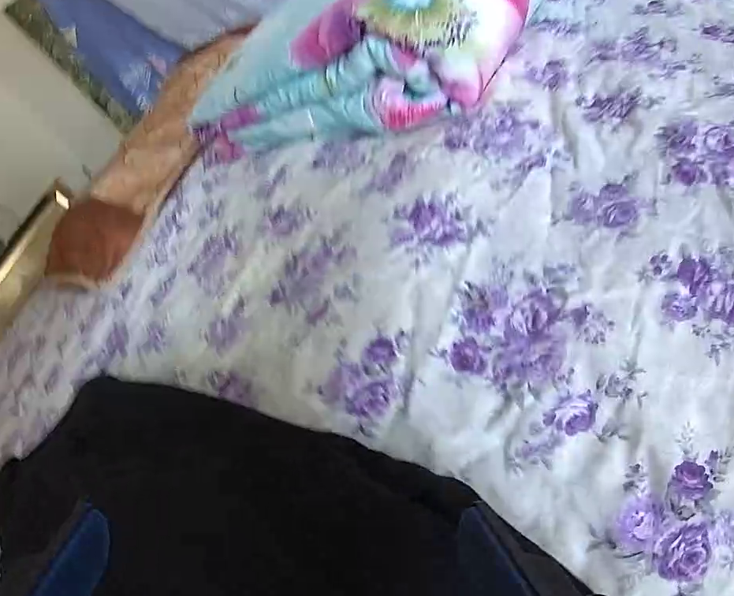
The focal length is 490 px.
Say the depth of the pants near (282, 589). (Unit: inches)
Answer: 6.6 in
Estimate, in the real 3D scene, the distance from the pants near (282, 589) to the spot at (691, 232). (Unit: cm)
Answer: 24.5 cm
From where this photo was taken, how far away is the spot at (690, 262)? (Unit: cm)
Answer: 18.6 cm
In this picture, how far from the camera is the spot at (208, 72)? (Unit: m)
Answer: 0.754 m
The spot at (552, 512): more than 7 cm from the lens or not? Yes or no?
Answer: Yes
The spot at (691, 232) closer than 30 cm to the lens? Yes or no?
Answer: Yes
